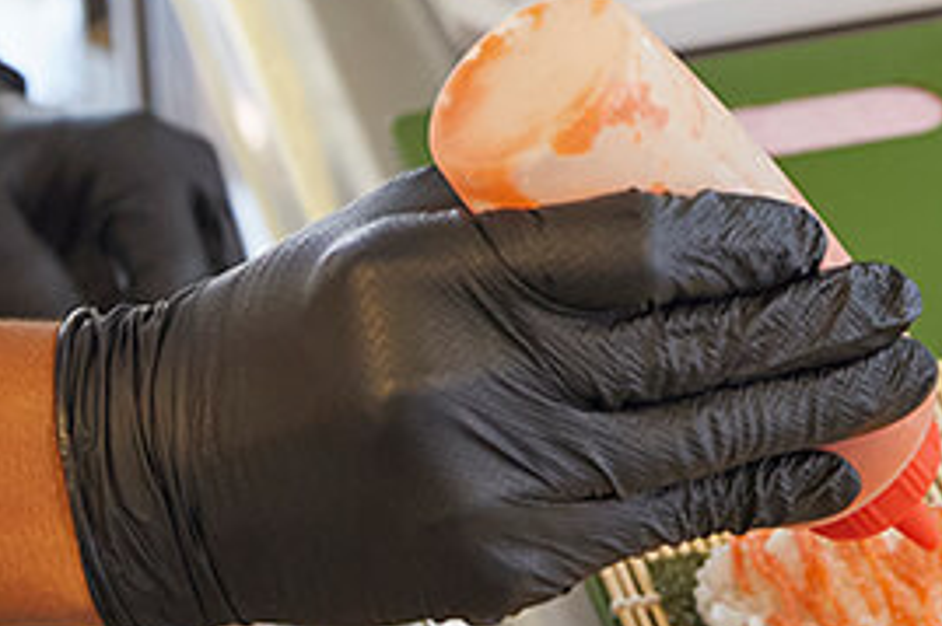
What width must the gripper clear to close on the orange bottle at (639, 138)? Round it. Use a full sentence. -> To fit around the orange bottle at (639, 138), the fingers should spread 6 centimeters.
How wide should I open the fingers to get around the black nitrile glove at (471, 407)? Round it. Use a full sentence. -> The black nitrile glove at (471, 407) measures 10 centimeters across.
